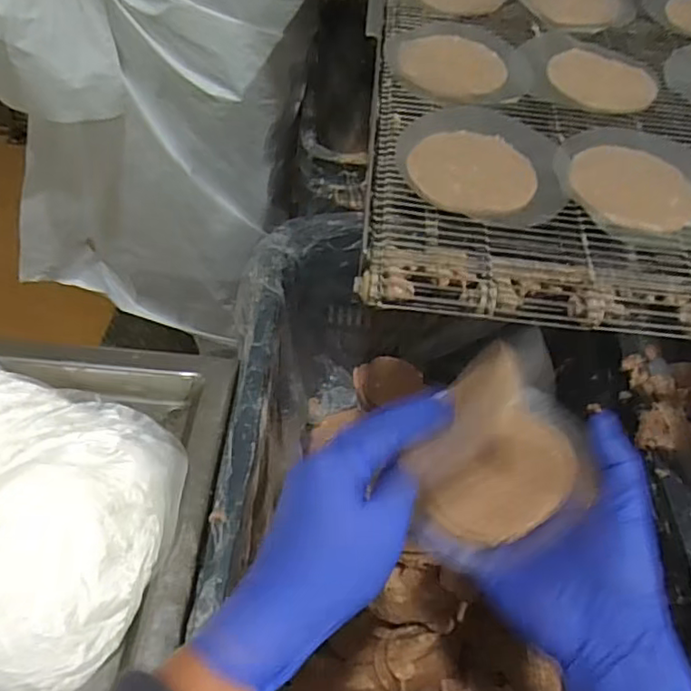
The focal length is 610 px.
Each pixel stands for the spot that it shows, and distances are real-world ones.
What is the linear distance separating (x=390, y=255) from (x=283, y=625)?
215 millimetres

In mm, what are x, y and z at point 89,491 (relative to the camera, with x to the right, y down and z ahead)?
(-184, 104, 436)

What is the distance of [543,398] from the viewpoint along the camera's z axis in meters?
0.394

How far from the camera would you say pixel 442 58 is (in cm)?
49.7

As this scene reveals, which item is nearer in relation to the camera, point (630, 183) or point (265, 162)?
point (630, 183)

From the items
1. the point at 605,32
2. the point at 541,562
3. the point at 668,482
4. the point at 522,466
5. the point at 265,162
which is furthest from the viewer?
the point at 265,162

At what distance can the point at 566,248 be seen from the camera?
38.8 centimetres

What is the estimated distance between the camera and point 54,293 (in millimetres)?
1974

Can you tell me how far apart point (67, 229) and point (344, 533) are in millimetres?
857

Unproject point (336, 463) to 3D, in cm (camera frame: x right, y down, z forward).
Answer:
(-0.4, 5.7, 29.3)

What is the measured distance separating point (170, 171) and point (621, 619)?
2.330ft

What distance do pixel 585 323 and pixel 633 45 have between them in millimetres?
336

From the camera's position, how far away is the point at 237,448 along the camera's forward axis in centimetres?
47.0

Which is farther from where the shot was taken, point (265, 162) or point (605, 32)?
point (265, 162)

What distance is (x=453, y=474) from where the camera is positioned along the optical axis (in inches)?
14.56

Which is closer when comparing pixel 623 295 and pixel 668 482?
pixel 623 295

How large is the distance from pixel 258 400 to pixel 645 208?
0.319 meters

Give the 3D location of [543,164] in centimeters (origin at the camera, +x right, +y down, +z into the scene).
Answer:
(13.7, -12.5, 42.2)

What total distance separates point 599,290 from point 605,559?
15.9 centimetres

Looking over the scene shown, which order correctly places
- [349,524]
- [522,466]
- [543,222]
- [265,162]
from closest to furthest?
[349,524]
[522,466]
[543,222]
[265,162]

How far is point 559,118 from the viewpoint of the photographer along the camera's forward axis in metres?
0.466

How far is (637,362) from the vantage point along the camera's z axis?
54.4 cm

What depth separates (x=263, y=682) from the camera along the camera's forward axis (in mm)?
264
